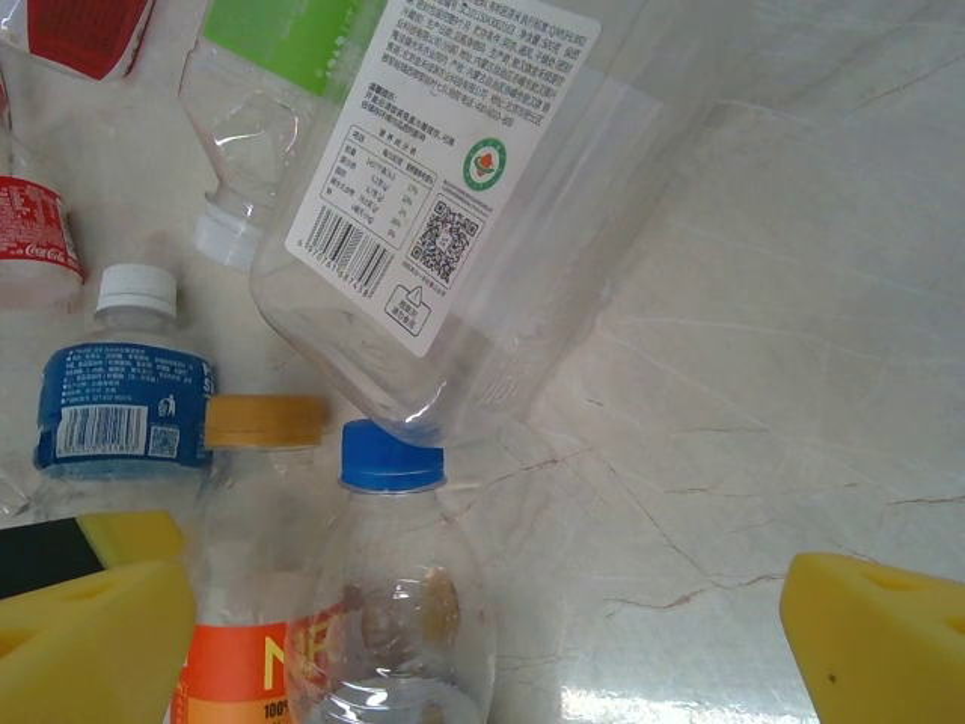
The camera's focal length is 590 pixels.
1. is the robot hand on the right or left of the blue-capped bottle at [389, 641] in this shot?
right
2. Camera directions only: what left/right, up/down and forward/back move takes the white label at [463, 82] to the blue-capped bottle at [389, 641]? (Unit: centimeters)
left by 2, down by 15 and forward by 4
